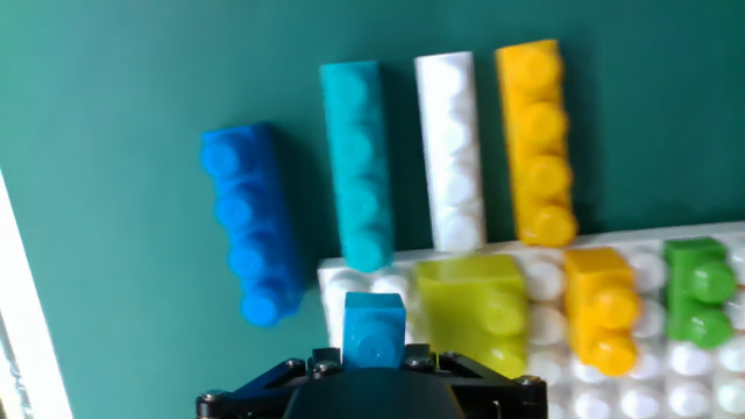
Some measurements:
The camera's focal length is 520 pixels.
Operator: A tool is carried from the blue brick seen at (x=350, y=80) straight over to the yellow brick seen at (x=472, y=286). Does it head right or left in the picture?
Robot: Right.
Operator: Want the orange-yellow brick seen at (x=529, y=62) farther from the image centre? Push it from which side, right or left?
Robot: Left.
Operator: Sliding a ruler held flat across the picture from its bottom edge upward, which of the yellow brick seen at (x=472, y=286) or the blue brick seen at (x=350, y=80) does the ruler reach first?
Robot: The yellow brick.
Operator: An arrow in the image starts at the blue brick seen at (x=350, y=80) and ends at the orange-yellow brick seen at (x=529, y=62). Ignoring vertical movement, which way does it point, left or right?
Robot: Right.
